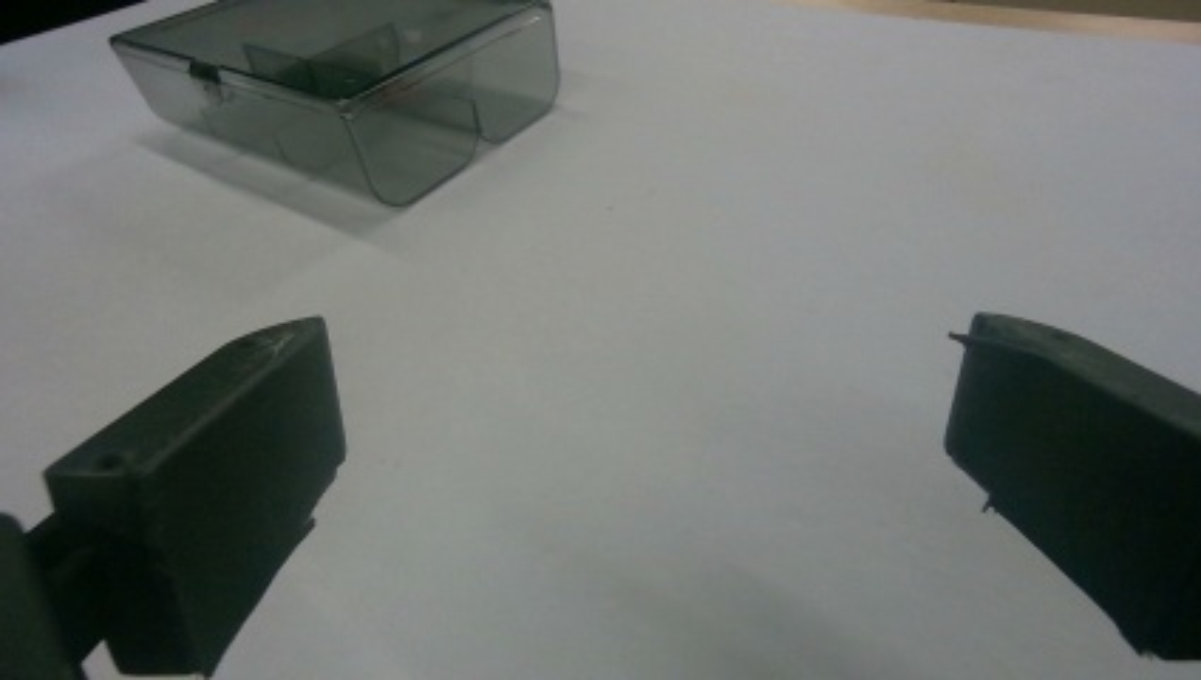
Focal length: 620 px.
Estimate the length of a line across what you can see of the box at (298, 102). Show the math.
Physical size ≈ 20.5 cm
Edges: (148, 102), (550, 102)
Size in the image = 550 − 148 = 402 px
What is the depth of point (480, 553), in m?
0.14
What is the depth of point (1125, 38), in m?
0.31
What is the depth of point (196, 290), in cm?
22.8
